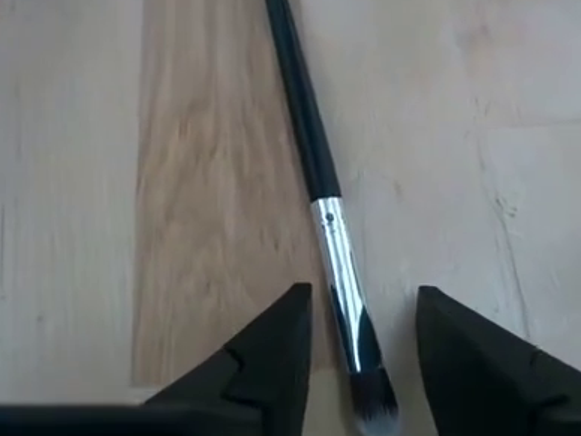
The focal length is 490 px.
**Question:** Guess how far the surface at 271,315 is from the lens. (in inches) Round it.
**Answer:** 3 inches

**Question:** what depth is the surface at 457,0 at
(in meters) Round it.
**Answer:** 0.15 meters

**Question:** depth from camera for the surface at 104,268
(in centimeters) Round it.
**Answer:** 12 centimeters

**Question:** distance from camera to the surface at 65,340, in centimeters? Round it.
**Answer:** 12 centimeters

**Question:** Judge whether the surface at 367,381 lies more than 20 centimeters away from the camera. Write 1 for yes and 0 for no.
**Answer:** 0

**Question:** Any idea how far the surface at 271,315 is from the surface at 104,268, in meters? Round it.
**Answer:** 0.05 meters

